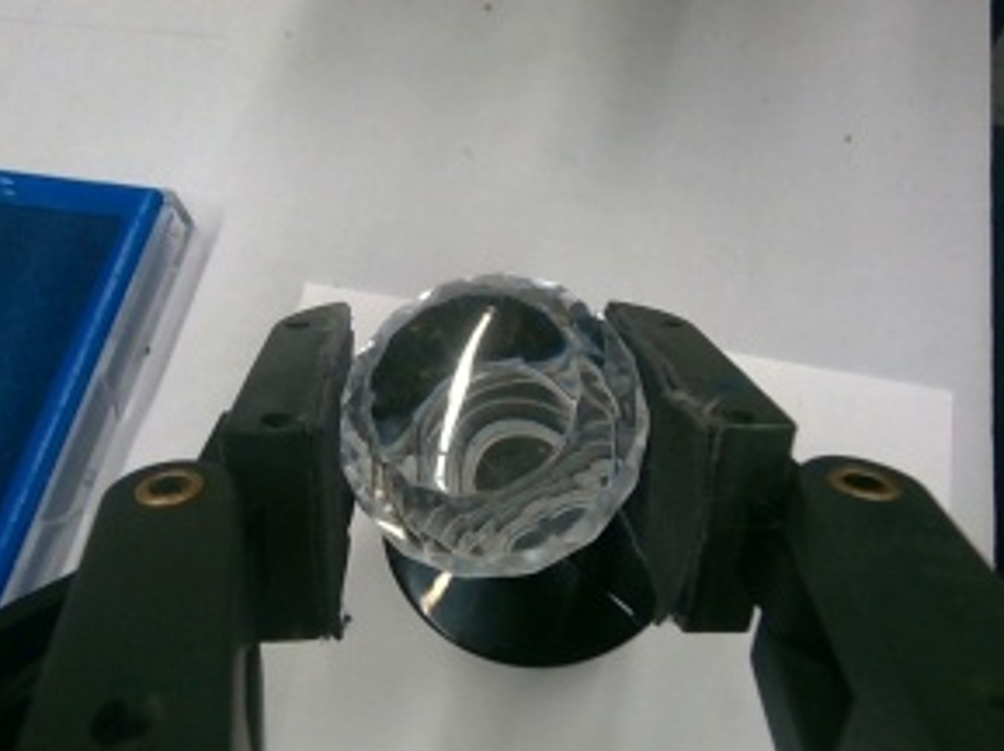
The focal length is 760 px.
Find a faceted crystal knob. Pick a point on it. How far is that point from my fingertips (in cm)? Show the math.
Where the fingertips would meet: pixel (472, 385), depth ≈ 10.8 cm
Faceted crystal knob: pixel (543, 394), depth ≈ 8.5 cm
Ahead = object depth − fingertip depth = 8.5 − 10.8 = -2.3 cm
Right of the fingertips ≈ 0.7 cm
Down from the fingertips ≈ 0.2 cm
Distance = √(ahead² + right² + down²) = √((-2.3)² + 0.7² + 0.2²) = 2.4 cm
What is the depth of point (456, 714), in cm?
14.9
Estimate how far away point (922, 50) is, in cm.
19.1
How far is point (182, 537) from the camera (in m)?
0.069
